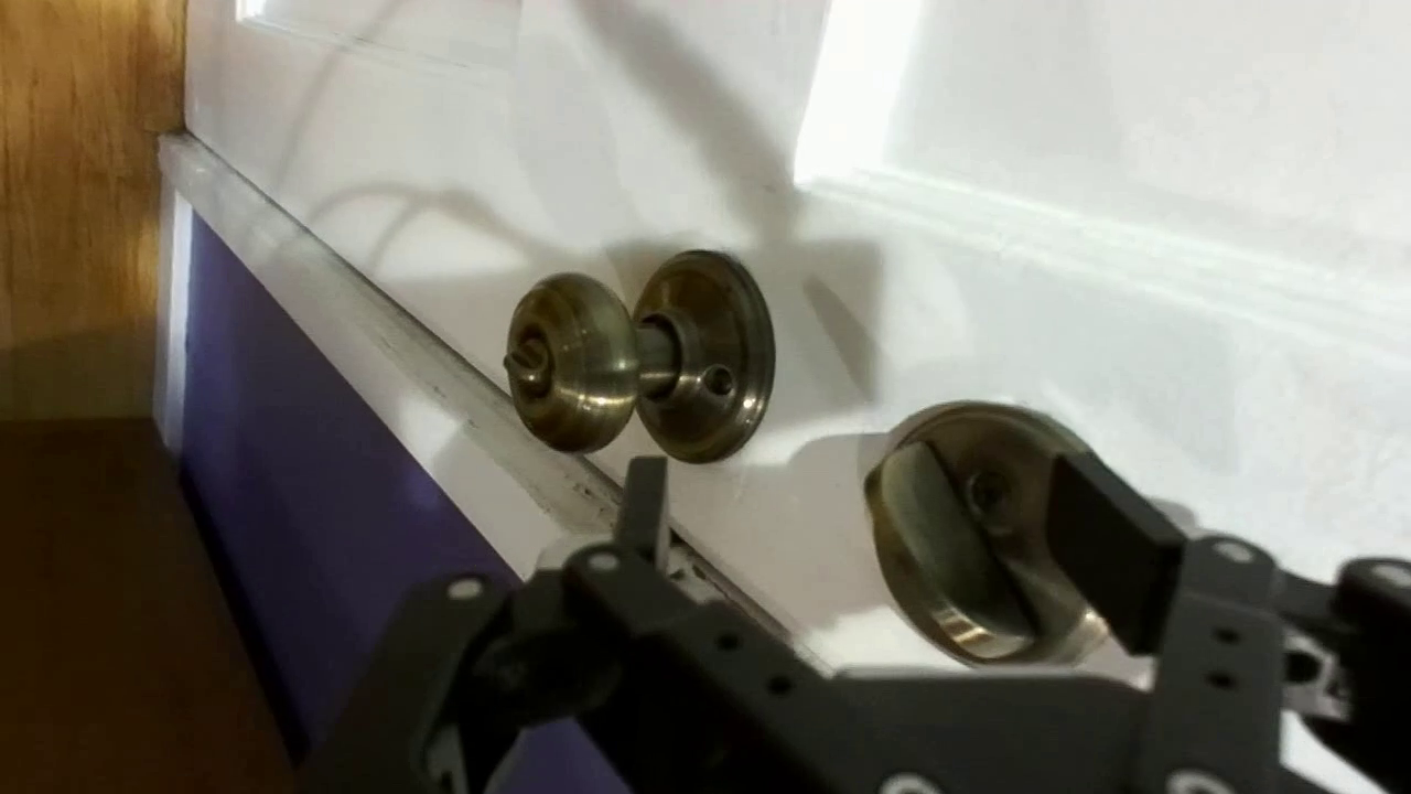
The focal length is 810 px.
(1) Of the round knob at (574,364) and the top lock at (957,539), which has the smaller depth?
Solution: the top lock
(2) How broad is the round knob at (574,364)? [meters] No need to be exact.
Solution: 0.04 m
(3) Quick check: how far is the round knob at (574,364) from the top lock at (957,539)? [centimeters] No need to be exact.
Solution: 11 cm
